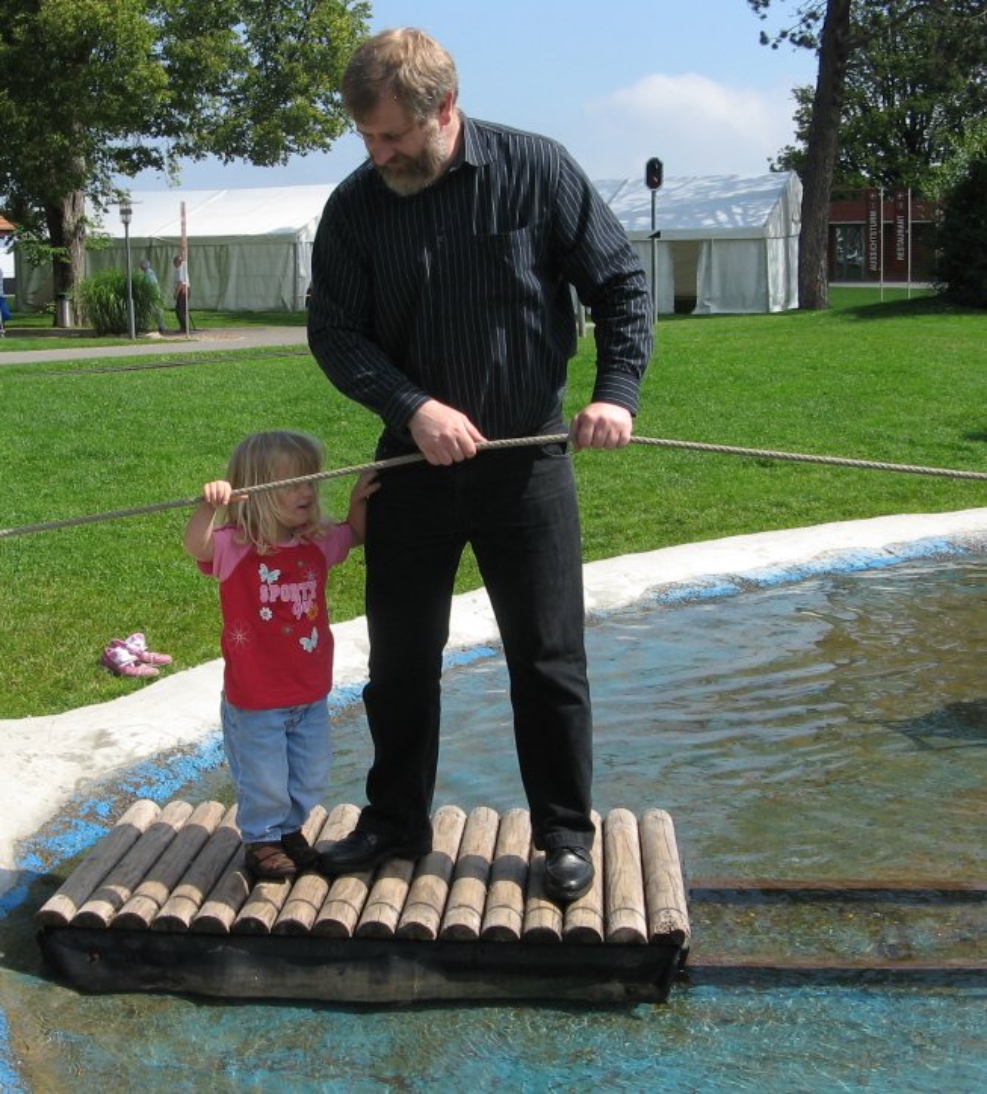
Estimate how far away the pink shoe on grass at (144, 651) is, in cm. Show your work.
Opposite edges: (129, 635), (167, 665)
True size ≈ 18.8 cm
Size in pixels = sqrt((167 - 129)^2 + (665 - 635)^2) = 48 px
Focal length ≈ 1470 px
Distance from the camera = focal length * true size / size in pixels = 1470 * 18.8 / 48 = 575.8 cm
